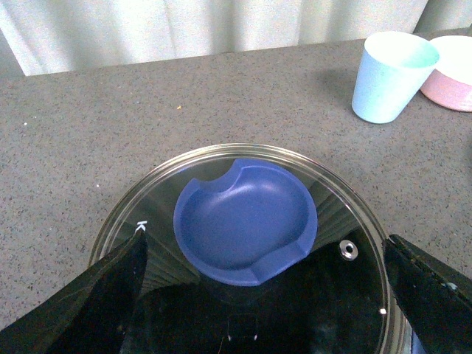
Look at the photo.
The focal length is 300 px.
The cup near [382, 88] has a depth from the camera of 31 centimetres.
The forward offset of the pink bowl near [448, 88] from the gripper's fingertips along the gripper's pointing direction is 29 centimetres.
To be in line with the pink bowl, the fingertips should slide 25 centimetres right.
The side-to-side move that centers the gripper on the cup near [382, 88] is 15 centimetres right.
